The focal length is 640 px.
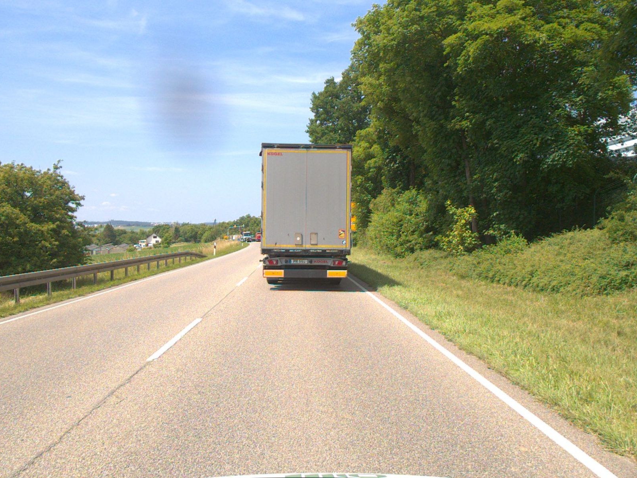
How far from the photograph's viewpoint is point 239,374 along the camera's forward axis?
718 centimetres

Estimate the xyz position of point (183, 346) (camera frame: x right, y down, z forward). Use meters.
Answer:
(-1.88, 1.43, 8.92)

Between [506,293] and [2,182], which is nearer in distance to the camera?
[506,293]

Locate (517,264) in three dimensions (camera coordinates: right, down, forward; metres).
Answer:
(6.21, 0.75, 20.26)

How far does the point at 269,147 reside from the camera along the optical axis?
1748 cm

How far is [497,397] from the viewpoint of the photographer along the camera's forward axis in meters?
6.30

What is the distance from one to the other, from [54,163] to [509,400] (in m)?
19.9

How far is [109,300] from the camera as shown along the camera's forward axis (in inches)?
641

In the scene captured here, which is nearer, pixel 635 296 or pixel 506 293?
pixel 635 296

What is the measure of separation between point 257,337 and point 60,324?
430cm

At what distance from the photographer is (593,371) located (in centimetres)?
745

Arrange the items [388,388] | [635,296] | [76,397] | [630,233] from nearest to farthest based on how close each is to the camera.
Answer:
1. [76,397]
2. [388,388]
3. [635,296]
4. [630,233]

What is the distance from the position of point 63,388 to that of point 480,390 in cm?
425

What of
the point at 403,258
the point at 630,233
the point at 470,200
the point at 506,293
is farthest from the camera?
the point at 403,258

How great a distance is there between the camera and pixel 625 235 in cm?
1710

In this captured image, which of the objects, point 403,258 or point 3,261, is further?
point 403,258

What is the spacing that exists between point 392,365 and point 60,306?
405 inches

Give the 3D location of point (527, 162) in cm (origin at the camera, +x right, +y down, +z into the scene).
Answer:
(839, -292, 2599)

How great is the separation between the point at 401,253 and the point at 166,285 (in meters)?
17.9

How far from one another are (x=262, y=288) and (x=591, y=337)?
10.2 m

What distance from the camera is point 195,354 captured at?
8297mm

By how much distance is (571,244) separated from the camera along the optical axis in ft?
70.4

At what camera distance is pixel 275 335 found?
10.1 meters
